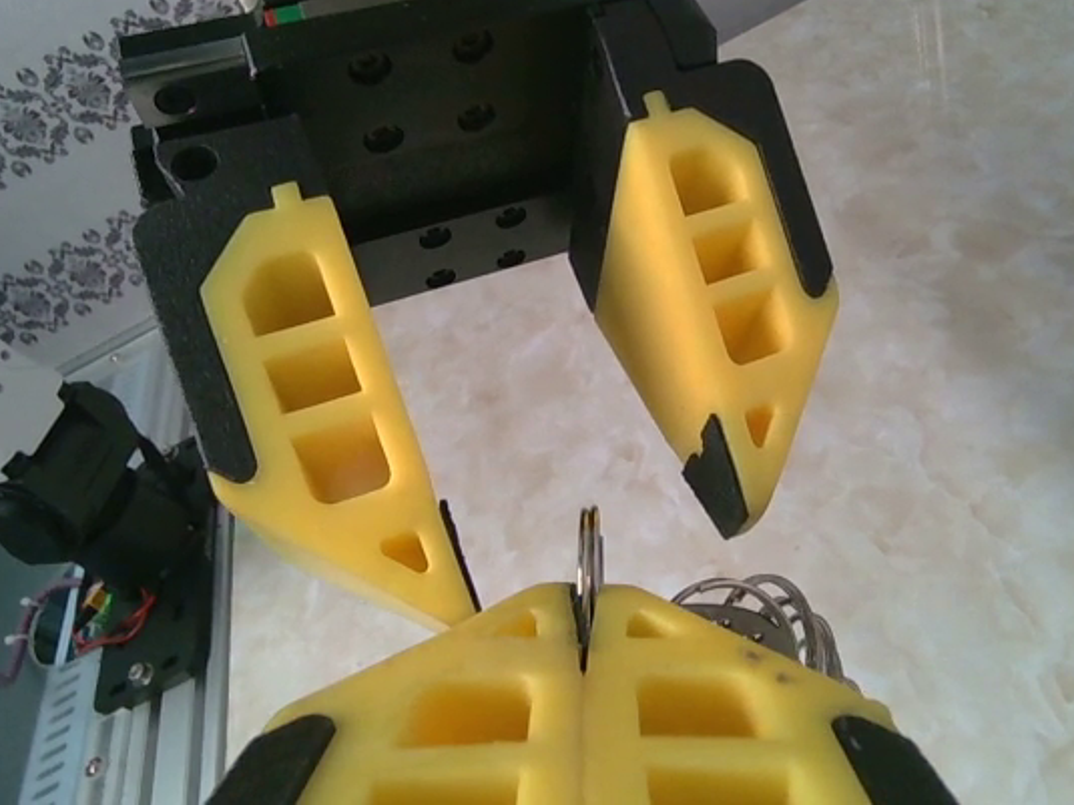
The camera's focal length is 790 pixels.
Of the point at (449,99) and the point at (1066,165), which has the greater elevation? The point at (449,99).
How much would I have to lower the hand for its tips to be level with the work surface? About 269 millimetres.
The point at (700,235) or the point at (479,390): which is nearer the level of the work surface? The point at (479,390).
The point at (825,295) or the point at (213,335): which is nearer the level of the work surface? The point at (825,295).
